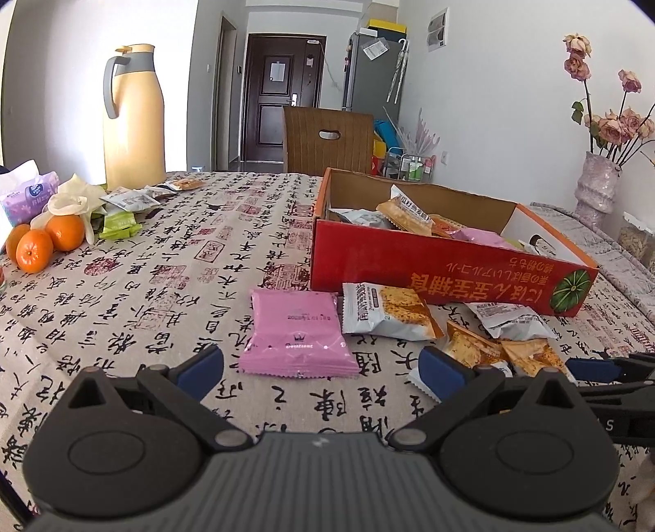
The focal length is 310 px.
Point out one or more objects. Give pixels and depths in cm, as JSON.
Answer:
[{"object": "counter", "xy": [123, 294], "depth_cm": 23.6}, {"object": "red box", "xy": [430, 266], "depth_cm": 24.8}]

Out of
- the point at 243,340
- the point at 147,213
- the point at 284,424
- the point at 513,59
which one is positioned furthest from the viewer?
the point at 513,59

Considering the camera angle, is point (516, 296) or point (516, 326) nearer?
point (516, 326)

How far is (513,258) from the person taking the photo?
0.778 feet

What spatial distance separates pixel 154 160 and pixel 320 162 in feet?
2.42

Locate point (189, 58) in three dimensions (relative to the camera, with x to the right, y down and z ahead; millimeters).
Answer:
(-1108, -1806, 1921)

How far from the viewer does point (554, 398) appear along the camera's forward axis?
69 mm

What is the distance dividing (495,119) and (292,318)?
154.1 cm

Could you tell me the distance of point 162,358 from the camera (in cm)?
18.4

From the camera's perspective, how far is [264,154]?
4.33 m

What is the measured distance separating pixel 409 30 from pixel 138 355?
333.2cm

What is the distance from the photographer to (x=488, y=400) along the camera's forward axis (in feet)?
0.24

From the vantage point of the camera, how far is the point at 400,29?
2285 millimetres

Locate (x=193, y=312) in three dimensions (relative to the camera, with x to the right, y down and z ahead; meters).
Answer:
(-0.103, 0.031, 0.230)

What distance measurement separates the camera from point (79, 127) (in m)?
2.03

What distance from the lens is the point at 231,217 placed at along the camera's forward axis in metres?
0.41

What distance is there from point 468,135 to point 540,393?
1.80 m
